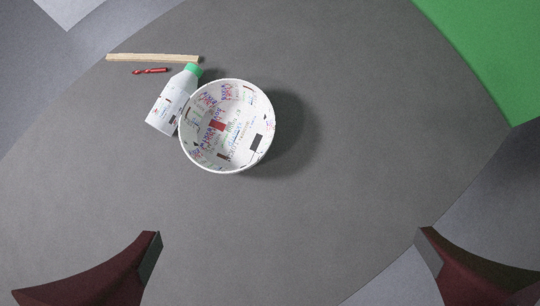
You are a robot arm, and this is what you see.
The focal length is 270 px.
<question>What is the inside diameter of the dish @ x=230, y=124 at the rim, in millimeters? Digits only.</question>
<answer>132</answer>
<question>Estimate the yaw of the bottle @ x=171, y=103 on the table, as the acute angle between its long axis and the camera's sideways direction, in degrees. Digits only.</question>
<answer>63</answer>
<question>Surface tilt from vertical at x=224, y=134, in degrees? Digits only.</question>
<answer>90</answer>
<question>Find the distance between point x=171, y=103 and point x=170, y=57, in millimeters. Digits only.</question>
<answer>117</answer>
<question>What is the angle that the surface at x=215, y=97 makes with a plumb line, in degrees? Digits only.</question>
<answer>20</answer>
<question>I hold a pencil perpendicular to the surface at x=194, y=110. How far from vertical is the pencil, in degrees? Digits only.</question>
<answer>77</answer>
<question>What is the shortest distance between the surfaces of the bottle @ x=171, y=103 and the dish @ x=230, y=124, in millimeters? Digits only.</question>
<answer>11</answer>
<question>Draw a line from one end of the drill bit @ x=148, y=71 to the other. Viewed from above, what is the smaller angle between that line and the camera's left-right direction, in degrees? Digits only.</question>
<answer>2</answer>
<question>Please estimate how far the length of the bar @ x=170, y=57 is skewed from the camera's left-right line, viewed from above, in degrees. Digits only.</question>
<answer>9</answer>
